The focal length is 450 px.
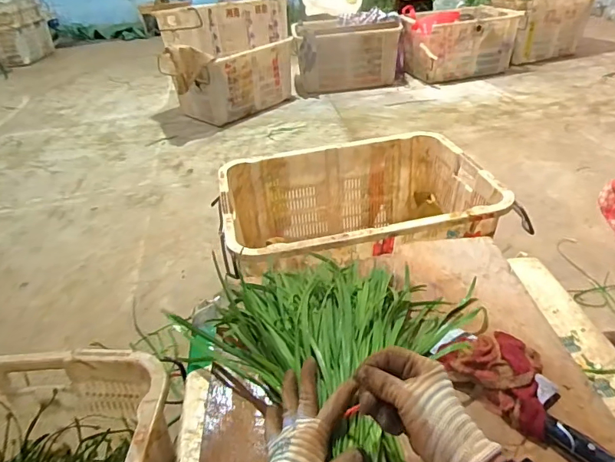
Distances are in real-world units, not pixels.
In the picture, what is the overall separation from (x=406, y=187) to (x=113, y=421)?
3.576ft

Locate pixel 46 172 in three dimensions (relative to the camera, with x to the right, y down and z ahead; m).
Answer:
(-1.324, -0.297, 2.261)

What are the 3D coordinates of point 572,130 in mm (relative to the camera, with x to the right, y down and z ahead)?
(1398, -532, 2353)

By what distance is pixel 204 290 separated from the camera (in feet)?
5.072

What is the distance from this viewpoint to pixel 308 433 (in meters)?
0.457

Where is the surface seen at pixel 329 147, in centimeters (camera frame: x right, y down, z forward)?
(7.0, -26.7, 143.3)

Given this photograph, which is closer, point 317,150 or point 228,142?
point 317,150

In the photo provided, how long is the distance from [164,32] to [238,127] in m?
0.654

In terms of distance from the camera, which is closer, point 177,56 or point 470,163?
point 470,163

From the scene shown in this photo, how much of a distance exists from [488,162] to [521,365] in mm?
1669

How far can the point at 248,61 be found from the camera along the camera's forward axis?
2579mm

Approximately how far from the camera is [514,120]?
250.4cm

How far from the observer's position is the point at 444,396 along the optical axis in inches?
16.21

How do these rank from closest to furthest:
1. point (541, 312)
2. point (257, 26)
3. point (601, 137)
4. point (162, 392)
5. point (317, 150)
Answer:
point (162, 392) < point (541, 312) < point (317, 150) < point (601, 137) < point (257, 26)

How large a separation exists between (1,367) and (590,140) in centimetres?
254.0

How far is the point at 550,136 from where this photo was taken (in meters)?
2.299

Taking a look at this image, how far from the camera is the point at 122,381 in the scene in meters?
0.768

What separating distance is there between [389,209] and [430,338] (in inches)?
34.95

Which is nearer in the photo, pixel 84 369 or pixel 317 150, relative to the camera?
pixel 84 369

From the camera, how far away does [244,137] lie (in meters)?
2.478

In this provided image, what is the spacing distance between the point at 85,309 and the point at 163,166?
3.388 feet

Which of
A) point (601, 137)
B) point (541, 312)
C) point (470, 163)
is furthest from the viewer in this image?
point (601, 137)

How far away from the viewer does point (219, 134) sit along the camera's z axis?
253.4cm
